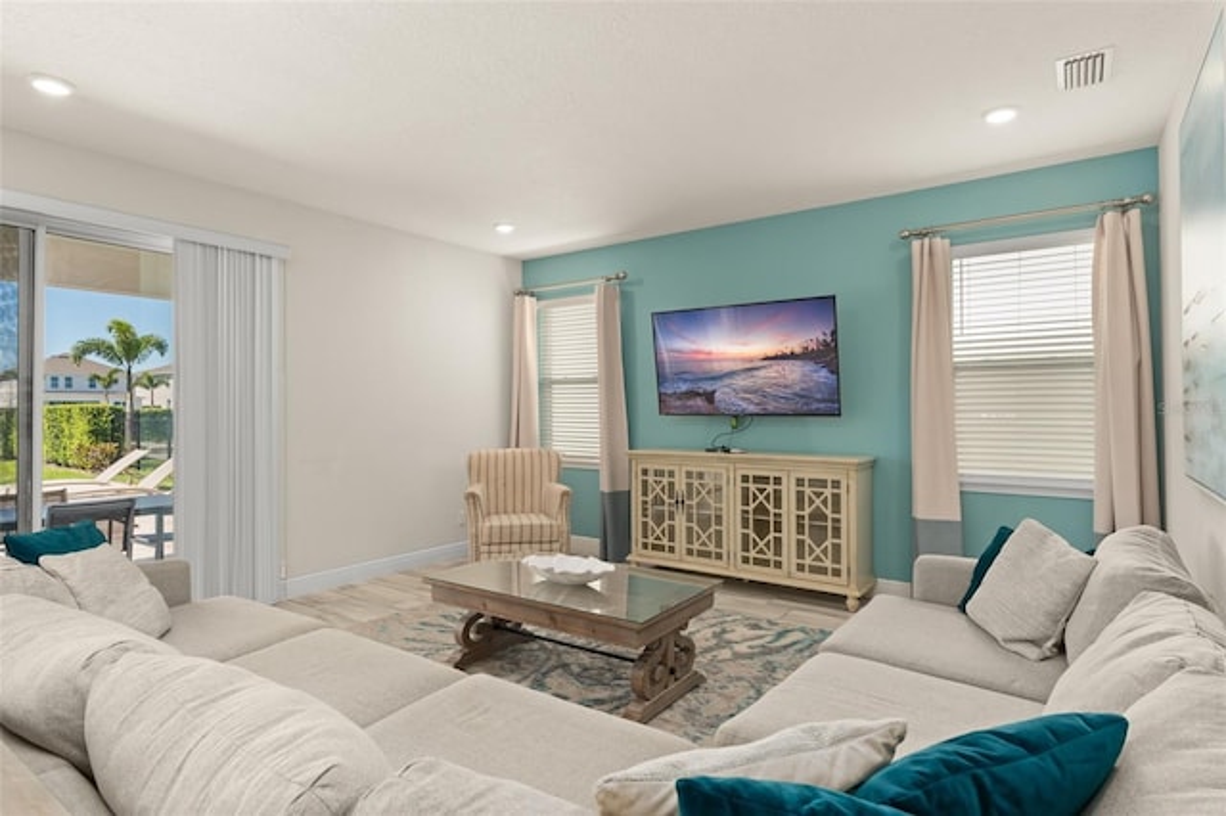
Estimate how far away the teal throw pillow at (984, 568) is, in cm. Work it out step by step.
Opposite edges: (1007, 526), (958, 609)
Physical size: about 36.9 cm
Size in the image = sqrt((1007 - 958)^2 + (609 - 526)^2) = 96 px
Focal length: about 660 px
Depth = focal length * physical size / size in the image = 660 * 36.9 / 96 = 253.7 cm
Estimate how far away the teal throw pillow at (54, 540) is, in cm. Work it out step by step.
Opposite edges: (5, 552), (104, 535)
Physical size: about 36.1 cm
Size in the image = sqrt((104 - 5)^2 + (552 - 535)^2) = 100 px
Depth = focal length * physical size / size in the image = 660 * 36.1 / 100 = 238.3 cm
